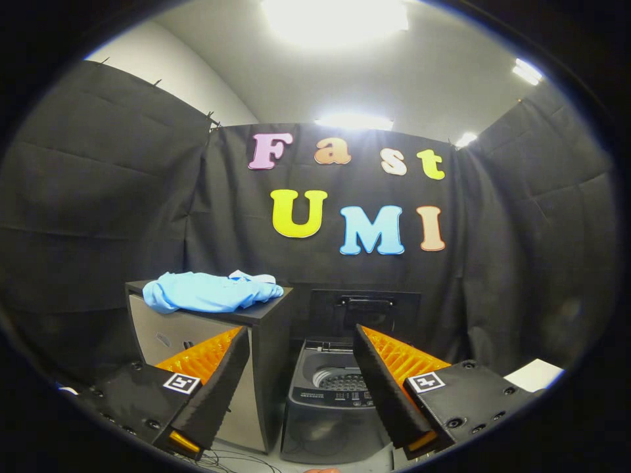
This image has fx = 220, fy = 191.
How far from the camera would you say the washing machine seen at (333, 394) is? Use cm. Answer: 37.6 cm
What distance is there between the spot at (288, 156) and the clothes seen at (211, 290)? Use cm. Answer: 118.7 cm
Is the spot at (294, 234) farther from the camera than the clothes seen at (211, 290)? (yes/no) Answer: Yes
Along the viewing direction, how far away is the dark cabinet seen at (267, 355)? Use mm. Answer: 395 mm
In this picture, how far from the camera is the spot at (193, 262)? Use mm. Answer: 1034 mm
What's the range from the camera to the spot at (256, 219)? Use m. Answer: 1.216 m
